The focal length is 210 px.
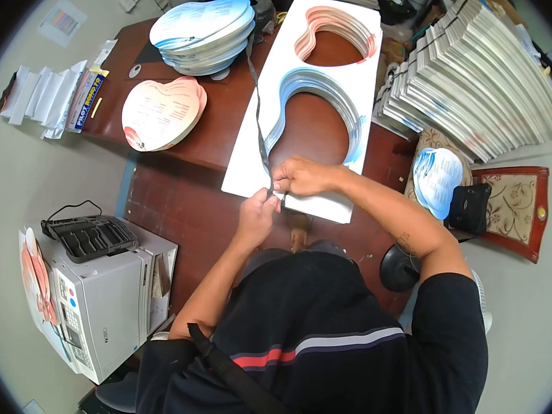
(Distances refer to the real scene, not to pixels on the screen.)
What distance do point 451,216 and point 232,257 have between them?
994 millimetres

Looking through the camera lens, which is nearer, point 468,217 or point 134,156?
point 468,217

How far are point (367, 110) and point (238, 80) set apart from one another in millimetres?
406

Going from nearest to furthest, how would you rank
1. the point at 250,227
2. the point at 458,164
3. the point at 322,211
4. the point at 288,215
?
the point at 250,227 → the point at 322,211 → the point at 458,164 → the point at 288,215

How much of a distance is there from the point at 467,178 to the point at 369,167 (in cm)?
74.5

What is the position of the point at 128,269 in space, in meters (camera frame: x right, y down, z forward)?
(-0.663, 0.266, 0.746)

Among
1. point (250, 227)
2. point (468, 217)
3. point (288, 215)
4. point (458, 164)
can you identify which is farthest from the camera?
point (288, 215)

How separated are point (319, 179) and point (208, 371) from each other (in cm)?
32.1

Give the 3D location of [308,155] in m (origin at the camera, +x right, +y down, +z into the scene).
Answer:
(0.088, -0.143, 0.567)

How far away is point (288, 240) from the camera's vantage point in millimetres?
1267

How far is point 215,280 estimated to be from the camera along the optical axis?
357 mm

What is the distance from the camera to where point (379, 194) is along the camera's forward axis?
12.03 inches

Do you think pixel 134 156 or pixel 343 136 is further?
pixel 134 156

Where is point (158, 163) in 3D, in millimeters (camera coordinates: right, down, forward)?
(-872, -333, 1371)

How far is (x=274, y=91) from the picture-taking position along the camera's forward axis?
0.44m

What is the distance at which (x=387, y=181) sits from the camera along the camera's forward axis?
1261mm

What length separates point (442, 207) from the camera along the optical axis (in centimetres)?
77.0

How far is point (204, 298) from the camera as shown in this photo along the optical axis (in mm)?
342

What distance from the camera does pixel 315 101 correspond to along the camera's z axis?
1.847ft

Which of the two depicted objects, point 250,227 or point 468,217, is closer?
point 250,227

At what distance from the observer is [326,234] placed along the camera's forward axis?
54.32 inches

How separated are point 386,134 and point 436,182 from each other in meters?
0.62

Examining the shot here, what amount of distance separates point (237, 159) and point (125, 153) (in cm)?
133.2
